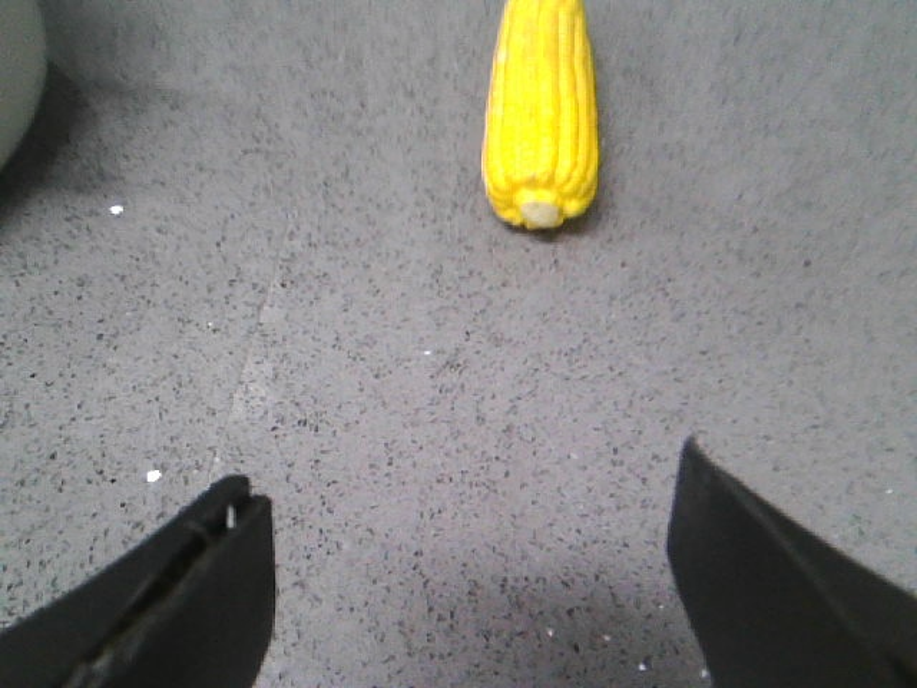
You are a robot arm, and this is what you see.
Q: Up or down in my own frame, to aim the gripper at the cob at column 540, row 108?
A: In the tool frame, pointing straight at the cob at column 540, row 108 requires the gripper to move up.
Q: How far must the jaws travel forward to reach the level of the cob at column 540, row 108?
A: The along-axis distance from the fingertips to the cob at column 540, row 108 works out to 22.6 cm.
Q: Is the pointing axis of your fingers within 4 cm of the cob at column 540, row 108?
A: no
